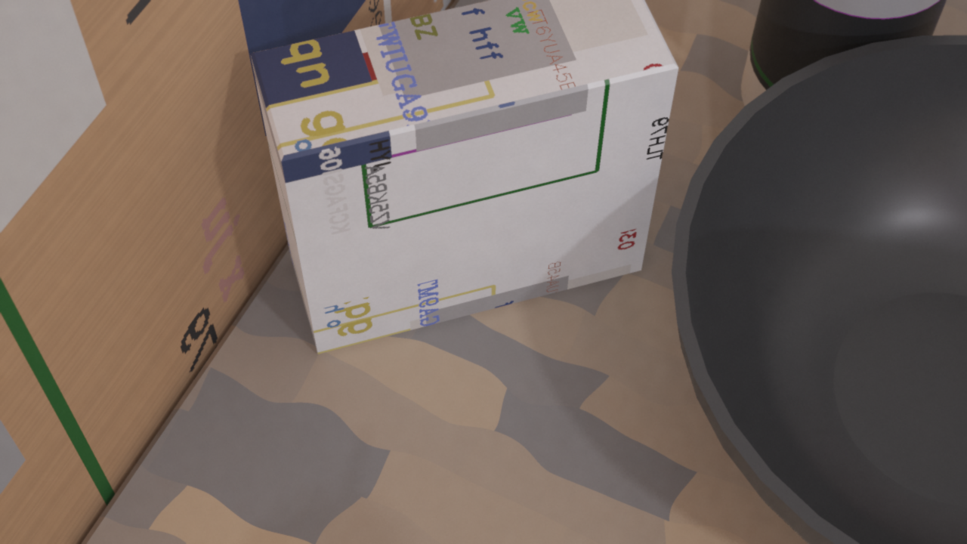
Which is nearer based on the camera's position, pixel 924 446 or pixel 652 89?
pixel 652 89

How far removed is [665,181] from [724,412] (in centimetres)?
10.7

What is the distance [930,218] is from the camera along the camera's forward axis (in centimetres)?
35.4

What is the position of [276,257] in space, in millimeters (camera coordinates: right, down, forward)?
(-54, -4, 366)

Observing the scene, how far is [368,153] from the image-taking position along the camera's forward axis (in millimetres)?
283

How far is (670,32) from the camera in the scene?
1.318 ft

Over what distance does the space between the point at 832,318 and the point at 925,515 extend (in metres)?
0.054

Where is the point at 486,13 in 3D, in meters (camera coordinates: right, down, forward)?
(0.001, -0.055, 0.298)

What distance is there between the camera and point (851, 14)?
33.2cm

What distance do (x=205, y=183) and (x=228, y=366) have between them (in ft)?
0.173

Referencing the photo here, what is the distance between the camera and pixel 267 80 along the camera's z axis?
28.8cm

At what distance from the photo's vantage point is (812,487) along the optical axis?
31.3 centimetres

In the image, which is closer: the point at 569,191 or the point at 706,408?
the point at 706,408

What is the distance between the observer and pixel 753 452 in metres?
0.275

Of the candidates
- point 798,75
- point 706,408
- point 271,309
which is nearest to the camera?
point 706,408

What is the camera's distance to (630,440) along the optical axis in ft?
1.087

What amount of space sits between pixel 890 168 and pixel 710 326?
2.81 inches
